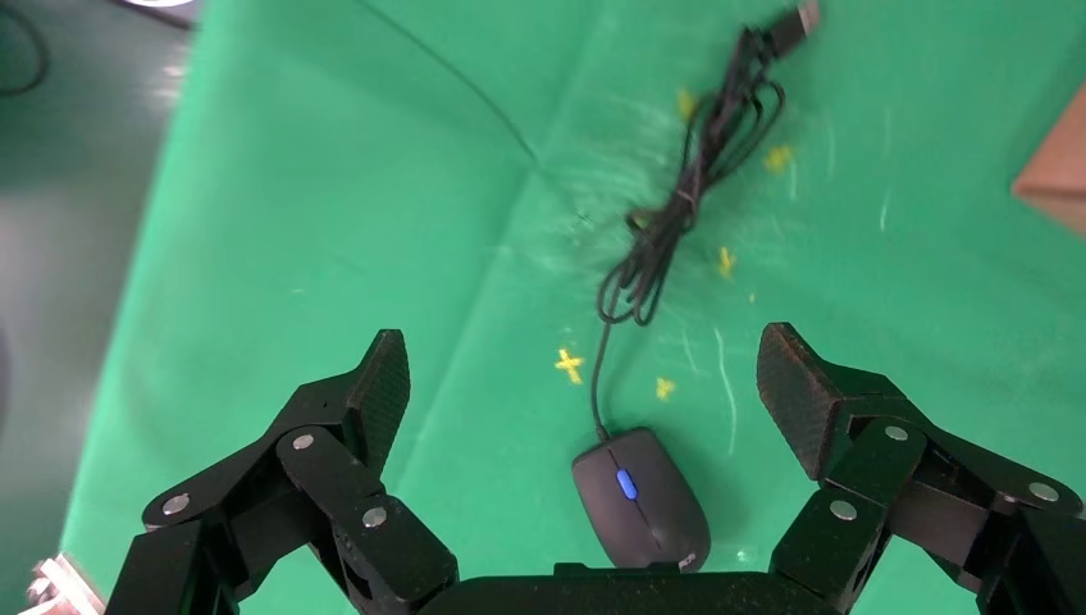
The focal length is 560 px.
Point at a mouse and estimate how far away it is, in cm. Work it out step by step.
Pixel: (640, 496)
Edge pixels: (593, 526), (685, 480)
Size in pixels = √((685 - 593)² + (526 - 480)²) = 103 px
Actual size ≈ 5.8 cm
Distance = focal length × actual size / size in pixels = 560 × 5.8 / 103 = 31.5 cm
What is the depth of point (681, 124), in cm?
27.2
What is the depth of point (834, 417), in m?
0.113
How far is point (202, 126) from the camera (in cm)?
24.8
